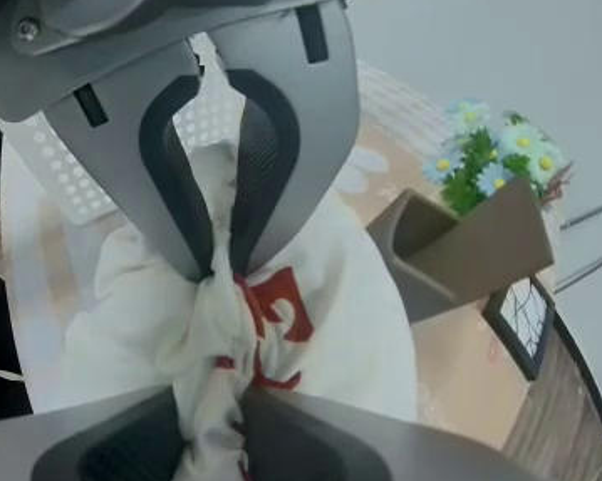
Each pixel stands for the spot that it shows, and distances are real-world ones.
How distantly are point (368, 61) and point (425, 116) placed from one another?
1.053 feet

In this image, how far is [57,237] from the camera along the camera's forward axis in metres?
0.192

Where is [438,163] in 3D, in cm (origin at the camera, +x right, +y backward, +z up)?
(24.9, -45.4, 13.5)

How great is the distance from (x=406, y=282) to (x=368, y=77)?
0.658m

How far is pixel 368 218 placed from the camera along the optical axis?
31.6 centimetres

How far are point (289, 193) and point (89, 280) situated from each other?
20.8 centimetres

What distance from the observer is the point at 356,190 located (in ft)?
1.118

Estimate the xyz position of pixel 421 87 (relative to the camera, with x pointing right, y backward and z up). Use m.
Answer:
(0.361, -0.684, 0.420)

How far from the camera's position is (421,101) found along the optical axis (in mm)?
629

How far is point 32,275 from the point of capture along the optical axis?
16.2cm

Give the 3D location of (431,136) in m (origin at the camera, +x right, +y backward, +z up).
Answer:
(0.275, -0.516, 0.208)

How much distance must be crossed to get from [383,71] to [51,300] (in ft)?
3.064

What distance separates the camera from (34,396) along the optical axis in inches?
4.36

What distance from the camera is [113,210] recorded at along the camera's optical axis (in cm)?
22.3

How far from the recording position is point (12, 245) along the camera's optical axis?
6.62 inches

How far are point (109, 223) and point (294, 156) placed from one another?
0.722 ft

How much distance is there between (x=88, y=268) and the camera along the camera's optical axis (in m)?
0.186
